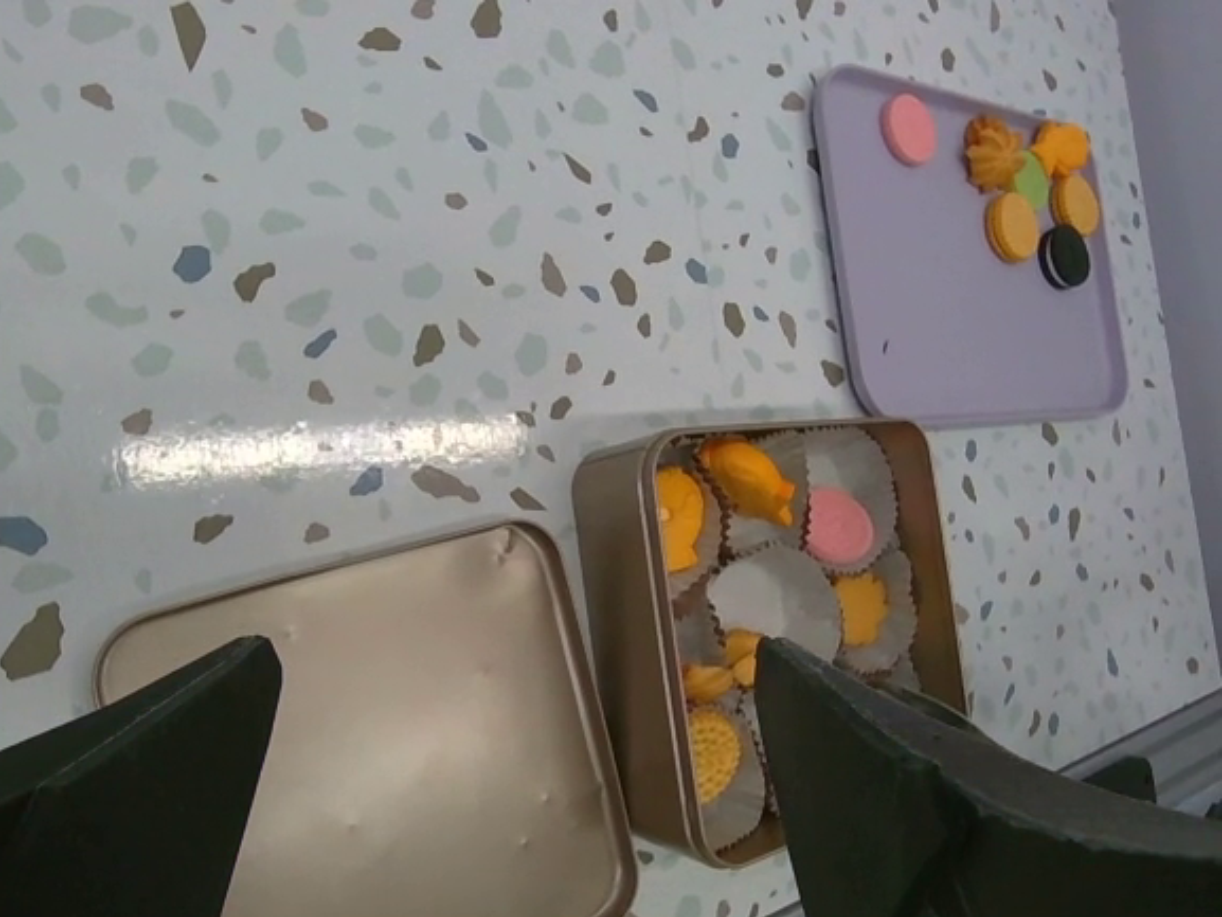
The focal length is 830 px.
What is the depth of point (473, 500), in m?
0.354
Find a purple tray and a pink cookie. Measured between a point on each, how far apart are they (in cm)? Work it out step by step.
Purple tray: pixel (960, 337), depth ≈ 53.8 cm
Pink cookie: pixel (909, 126), depth ≈ 52.2 cm
Gap across the image ≈ 13.8 cm
Depth gap = 53.8 − 52.2 = 1.6 cm
Distance = √(gap across the image² + depth gap²) = √(13.8² + 1.6²) = 13.9 cm
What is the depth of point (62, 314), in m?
0.283
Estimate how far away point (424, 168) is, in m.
0.357
